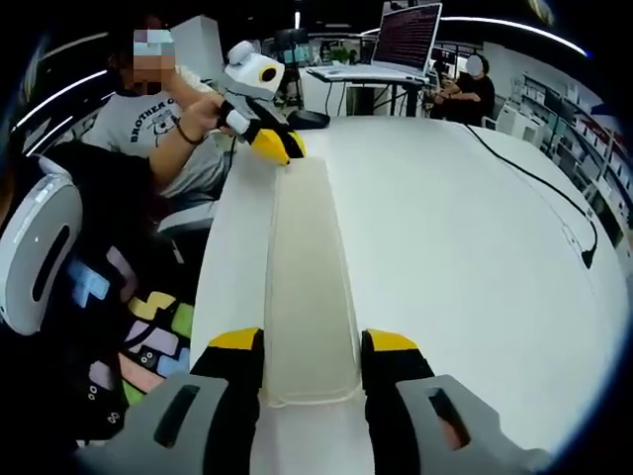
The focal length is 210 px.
Q: how far away is the spot at <391, 292> from the camera in this shot
(in centimetres) Number only.
A: 15.6
Q: From where the camera is, is the white table at <465, 247> the more distant one compared to the spot at <267, 70>? True or false?
A: false
Q: Which sits further from the lens, the spot at <186, 325> or the spot at <427, 305>?
A: spot at <186, 325>
Q: I'd like the distance from the camera to the spot at <402, 144>. (in centimetres) Number only.
A: 33.0
Q: Under 50cm from the camera, the spot at <450, 224>? True or false?
A: true
